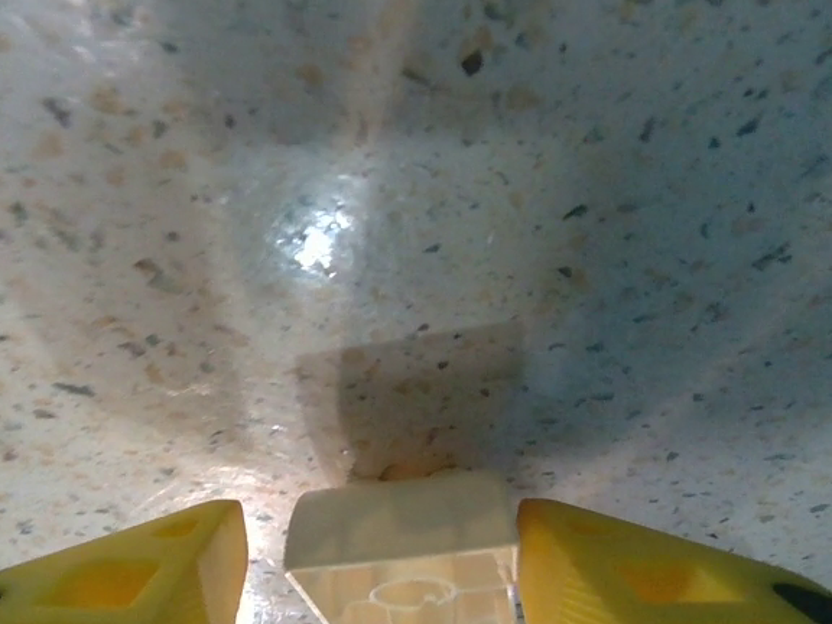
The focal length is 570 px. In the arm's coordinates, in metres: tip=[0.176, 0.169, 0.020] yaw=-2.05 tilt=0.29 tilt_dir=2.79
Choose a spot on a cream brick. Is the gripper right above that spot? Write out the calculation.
Cream brick: at (399, 551)
Spot straight below the gripper: (380, 527)
Error right in the picture ≈ 0.002 m
Error up in the picture ≈ 0.013 m (measured parallel to the ground, though from here the point appears below the landing spot)
Picture right, in the arm's axes = (cos(yaw), sin(yaw)) = (cos(-2.05), sin(-2.05)) = (-0.461, -0.887)
Picture up, in the arm's axes = (-sin(yaw), cos(yaw)) = (0.887, -0.461)
Move = error right × picture right + error up × picture up = 0.002 × (-0.461, -0.887) + 0.013 × (0.887, -0.461) = (0.011, -0.008) m
Target = tip + move = (0.176, 0.169) + (0.011, -0.008) = (0.187, 0.161) m
Distance to move = √(0.011² + (-0.008)²) = 0.014 m
Lined up (within 0.02 m)? 0.014 < 0.02, so yes
